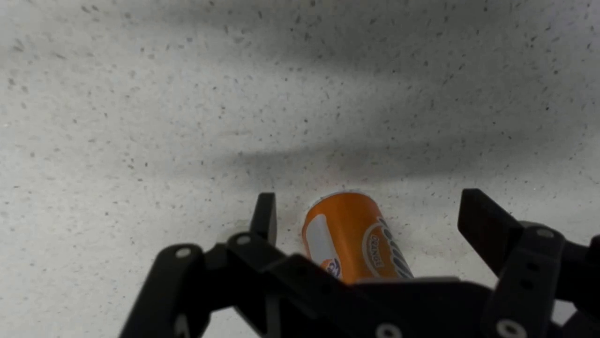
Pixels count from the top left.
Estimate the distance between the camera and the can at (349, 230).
20.2 centimeters, roughly.
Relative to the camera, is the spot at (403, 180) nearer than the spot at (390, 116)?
no
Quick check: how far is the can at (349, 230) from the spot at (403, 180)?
Straight line: 5.9 centimeters.
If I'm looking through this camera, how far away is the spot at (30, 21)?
Around 14.1 centimeters.
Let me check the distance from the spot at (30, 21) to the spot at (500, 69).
Estimated: 23.0 centimeters.
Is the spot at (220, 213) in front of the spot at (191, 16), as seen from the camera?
no
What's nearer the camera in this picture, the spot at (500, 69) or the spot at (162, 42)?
The spot at (162, 42) is in front.
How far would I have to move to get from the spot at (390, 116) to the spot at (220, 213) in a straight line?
Approximately 12.4 centimeters.
